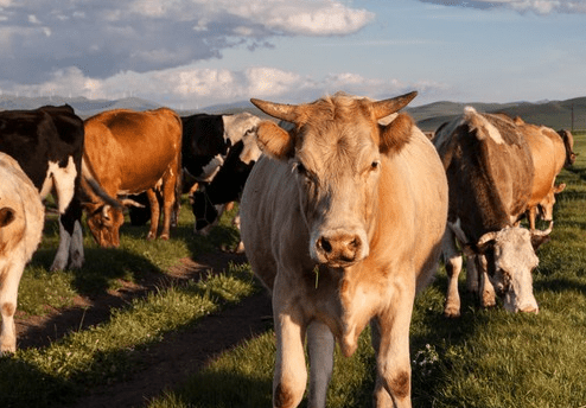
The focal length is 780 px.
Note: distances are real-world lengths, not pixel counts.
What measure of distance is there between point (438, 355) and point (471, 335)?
40.6 inches

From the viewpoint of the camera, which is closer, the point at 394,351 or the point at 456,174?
the point at 394,351

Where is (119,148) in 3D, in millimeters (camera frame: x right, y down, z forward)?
(-3668, -1164, 16574)

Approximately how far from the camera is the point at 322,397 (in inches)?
230

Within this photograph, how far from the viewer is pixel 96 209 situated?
16007mm

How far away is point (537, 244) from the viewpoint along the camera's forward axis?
9555mm

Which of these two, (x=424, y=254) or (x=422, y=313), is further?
(x=422, y=313)

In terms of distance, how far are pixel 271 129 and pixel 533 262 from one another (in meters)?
5.21

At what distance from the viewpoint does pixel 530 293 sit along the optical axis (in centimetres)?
912

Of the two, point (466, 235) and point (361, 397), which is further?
point (466, 235)

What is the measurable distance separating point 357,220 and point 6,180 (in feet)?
20.2

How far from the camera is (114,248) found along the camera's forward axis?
15098 mm

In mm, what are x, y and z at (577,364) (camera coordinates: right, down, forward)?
(2653, 1501, 7312)

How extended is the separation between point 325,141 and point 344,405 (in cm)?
276

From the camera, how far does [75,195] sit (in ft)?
46.8

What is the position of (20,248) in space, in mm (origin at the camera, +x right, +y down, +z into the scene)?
(-3228, 528, 9290)

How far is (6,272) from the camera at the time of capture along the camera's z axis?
9239 millimetres

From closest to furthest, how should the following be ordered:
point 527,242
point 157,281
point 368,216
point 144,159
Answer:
point 368,216
point 527,242
point 157,281
point 144,159

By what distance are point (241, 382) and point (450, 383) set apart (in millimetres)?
1848

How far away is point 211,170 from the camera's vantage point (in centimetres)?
2059

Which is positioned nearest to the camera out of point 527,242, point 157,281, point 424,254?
point 424,254

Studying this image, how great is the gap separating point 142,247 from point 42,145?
3253 millimetres

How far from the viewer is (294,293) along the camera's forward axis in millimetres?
5374
